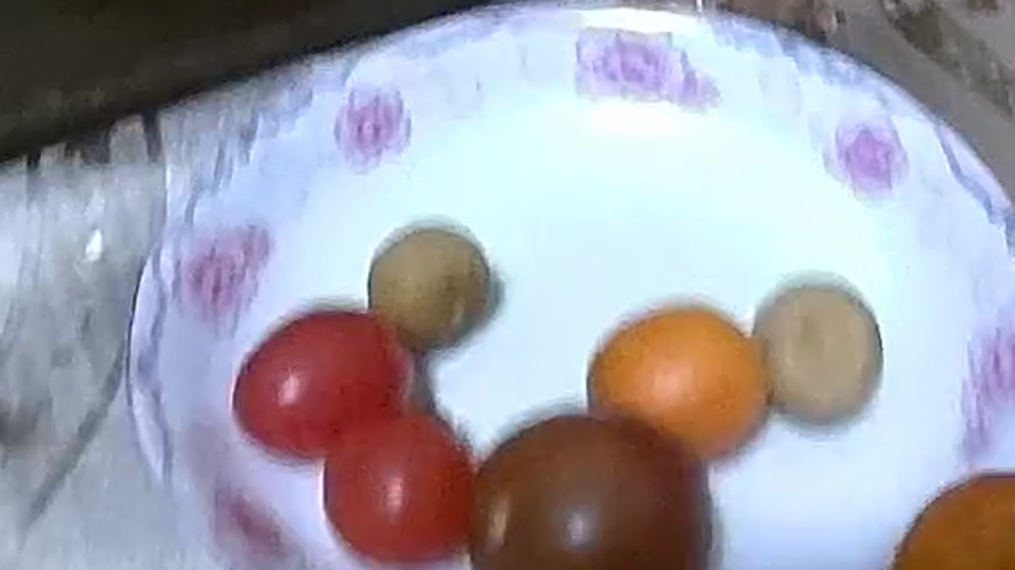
### If this picture were projected onto a translucent screen, which side would the red tomato near (328, 370) be on for someone watching from behind it: right or left?
right

### If you kept only the pixel columns with index below width / 2, would the red tomato near (328, 370) still be visible?
yes

